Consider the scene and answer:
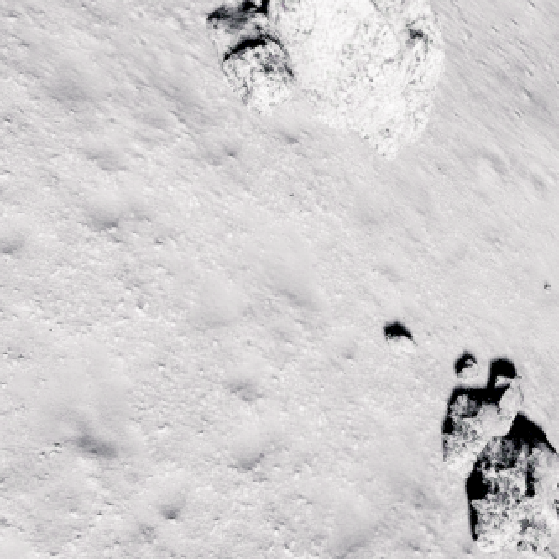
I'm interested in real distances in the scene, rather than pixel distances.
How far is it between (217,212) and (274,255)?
1252 mm

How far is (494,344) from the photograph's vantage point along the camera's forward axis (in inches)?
473

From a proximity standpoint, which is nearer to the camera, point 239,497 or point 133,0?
point 239,497

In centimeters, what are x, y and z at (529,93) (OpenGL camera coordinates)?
(711, 525, -1612)

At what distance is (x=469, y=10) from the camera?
15.8 m

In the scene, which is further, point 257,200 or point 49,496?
point 257,200

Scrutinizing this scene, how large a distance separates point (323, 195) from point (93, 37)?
15.8 ft

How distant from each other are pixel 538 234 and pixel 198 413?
1064 cm

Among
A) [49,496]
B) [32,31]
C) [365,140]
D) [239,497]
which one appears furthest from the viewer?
[365,140]

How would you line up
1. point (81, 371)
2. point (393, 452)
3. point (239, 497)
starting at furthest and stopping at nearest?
point (393, 452), point (239, 497), point (81, 371)

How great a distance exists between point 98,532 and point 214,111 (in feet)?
23.4

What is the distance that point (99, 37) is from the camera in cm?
915

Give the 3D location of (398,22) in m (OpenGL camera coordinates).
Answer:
(2.27, 4.89, -10.85)

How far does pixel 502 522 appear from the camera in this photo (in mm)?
9790

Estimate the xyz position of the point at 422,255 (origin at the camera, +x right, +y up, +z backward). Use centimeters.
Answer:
(300, 45, -1161)

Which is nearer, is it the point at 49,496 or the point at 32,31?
the point at 49,496

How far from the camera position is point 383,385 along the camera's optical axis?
9911 millimetres

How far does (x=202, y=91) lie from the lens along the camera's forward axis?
9.88m

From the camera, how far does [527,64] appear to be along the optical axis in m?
16.5

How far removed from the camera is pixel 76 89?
28.1ft

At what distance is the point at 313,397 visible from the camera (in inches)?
352

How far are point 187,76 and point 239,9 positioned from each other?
7.04 feet

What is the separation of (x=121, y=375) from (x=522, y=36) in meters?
15.8
